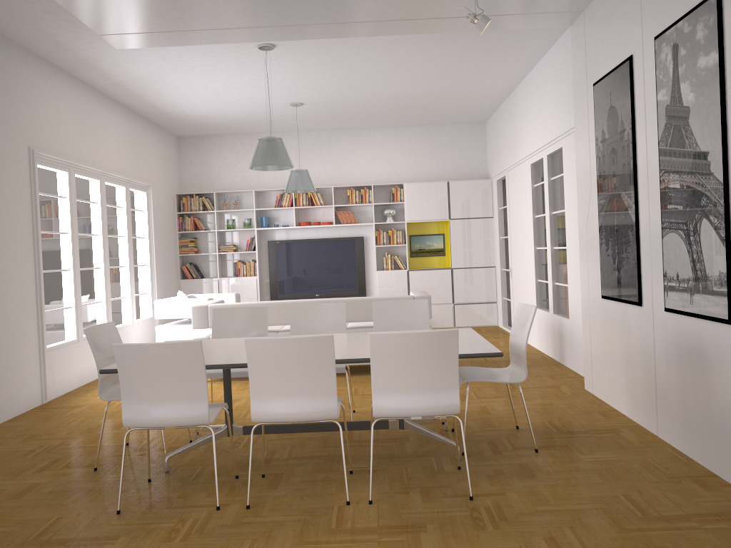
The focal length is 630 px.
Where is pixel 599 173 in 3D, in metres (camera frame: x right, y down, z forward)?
(1.91, -0.72, 5.17)

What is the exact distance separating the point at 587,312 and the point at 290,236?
6330 mm

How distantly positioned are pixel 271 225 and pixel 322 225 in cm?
95

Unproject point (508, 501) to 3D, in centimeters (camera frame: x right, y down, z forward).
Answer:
(76, 127, 335)

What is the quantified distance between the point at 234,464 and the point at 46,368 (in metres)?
3.43

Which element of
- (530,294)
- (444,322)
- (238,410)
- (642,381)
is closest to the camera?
(642,381)

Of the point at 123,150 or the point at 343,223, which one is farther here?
the point at 343,223

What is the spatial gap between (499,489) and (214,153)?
8.86 meters

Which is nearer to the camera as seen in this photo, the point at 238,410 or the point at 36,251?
the point at 238,410

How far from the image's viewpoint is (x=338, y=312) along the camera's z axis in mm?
5368

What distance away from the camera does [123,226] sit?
28.0ft

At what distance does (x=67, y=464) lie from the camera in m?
4.31

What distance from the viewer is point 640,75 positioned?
4.35 metres

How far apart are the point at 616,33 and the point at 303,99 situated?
491 centimetres

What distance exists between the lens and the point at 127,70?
7.10 metres

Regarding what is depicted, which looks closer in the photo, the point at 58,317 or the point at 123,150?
the point at 58,317

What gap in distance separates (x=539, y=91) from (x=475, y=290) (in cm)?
402

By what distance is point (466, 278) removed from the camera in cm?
1066

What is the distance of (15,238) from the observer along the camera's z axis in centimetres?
587

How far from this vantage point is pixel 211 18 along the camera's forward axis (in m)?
5.20

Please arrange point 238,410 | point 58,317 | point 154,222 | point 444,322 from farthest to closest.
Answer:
1. point 444,322
2. point 154,222
3. point 58,317
4. point 238,410

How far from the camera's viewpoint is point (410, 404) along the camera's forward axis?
3385 mm

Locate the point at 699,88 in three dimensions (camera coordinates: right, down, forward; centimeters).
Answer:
(187, -97, 355)
